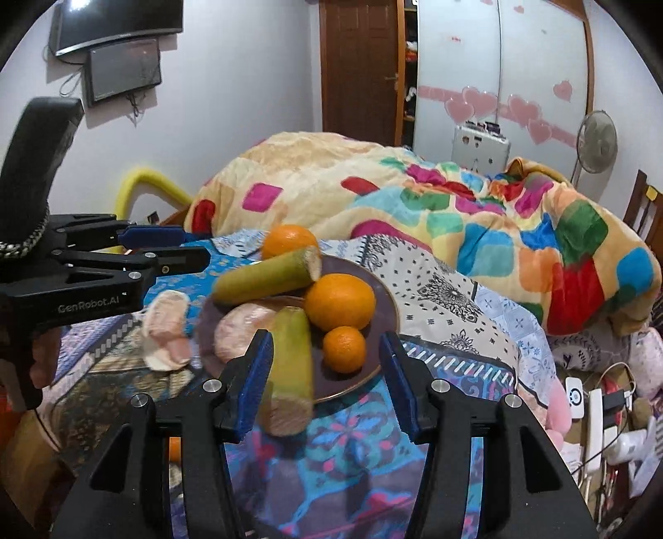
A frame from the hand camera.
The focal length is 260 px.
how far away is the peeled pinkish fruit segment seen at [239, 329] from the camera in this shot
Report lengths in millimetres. 213 millimetres
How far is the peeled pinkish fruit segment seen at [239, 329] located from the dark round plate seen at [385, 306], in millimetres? 139 millimetres
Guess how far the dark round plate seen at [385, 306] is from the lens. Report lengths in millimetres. 245 millimetres
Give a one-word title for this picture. Fruit
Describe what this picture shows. A robotic gripper with black jaws and blue tips reaches towards a plate of fruit on patterned fabric, with a bright quilt and a wardrobe behind.
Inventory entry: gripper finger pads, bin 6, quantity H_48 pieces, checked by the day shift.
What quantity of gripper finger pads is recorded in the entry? H_48 pieces
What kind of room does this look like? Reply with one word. Bedroom
